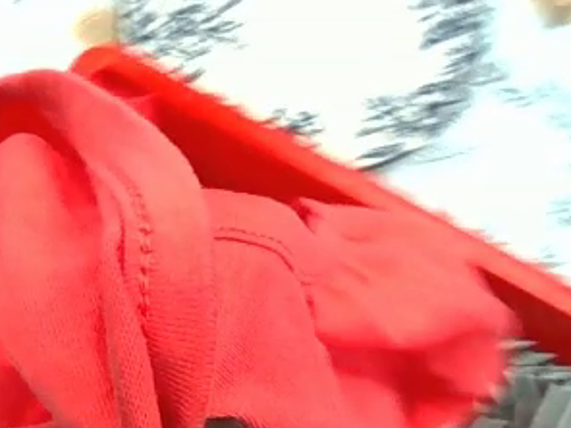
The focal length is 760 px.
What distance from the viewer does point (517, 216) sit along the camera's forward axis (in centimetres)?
45.7

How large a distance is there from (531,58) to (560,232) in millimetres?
114

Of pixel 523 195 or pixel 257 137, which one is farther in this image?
pixel 523 195

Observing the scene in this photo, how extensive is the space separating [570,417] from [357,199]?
13.0cm

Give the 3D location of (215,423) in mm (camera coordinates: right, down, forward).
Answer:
(-10, 29, 103)

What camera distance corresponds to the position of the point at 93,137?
11.3cm

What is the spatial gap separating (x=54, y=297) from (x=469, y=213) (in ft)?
1.244

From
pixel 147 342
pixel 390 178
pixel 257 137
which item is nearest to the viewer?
pixel 147 342

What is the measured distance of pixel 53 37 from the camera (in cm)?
47.1

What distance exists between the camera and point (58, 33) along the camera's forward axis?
0.472 m

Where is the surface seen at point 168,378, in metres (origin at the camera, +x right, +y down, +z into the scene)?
(-0.015, 0.022, 0.097)

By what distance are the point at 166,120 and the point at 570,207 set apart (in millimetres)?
238

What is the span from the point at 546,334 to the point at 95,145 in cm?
31.0

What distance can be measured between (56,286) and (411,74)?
39.7 cm

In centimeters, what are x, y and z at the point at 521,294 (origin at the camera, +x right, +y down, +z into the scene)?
(10.6, 3.7, 36.1)

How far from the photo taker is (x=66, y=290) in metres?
0.102

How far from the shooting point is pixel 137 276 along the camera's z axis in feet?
0.322

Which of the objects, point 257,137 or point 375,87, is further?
point 375,87

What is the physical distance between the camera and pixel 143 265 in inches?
3.90

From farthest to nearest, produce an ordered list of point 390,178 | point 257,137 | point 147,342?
point 390,178 → point 257,137 → point 147,342

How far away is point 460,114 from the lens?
47.8cm

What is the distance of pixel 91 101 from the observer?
117 mm
